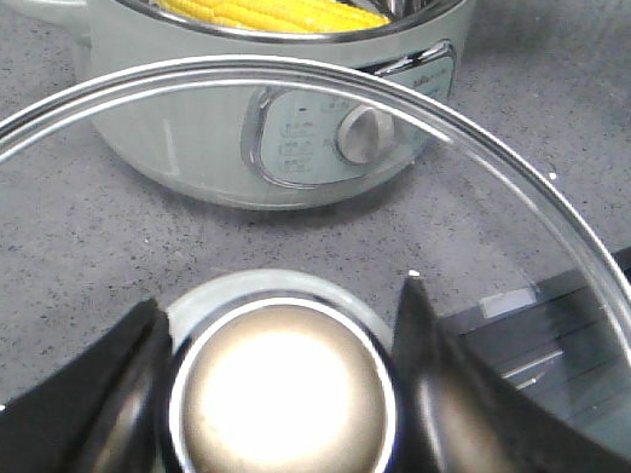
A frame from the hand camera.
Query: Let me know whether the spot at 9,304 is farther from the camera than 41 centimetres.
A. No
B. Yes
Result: A
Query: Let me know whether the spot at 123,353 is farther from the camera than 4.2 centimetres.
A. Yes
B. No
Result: A
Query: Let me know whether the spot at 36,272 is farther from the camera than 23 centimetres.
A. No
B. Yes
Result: B
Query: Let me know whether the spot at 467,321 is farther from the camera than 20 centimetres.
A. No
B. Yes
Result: B
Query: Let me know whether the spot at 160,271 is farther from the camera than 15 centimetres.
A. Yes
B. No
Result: A
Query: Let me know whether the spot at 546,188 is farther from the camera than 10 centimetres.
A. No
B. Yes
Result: B
